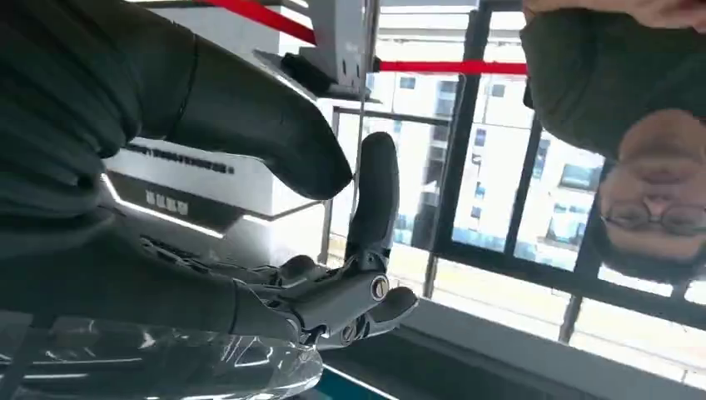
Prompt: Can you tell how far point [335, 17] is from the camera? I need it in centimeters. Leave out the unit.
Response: 115.9

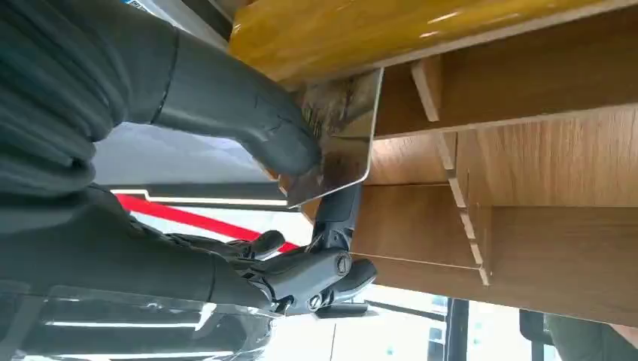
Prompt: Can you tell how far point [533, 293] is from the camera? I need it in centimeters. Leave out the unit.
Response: 21.8

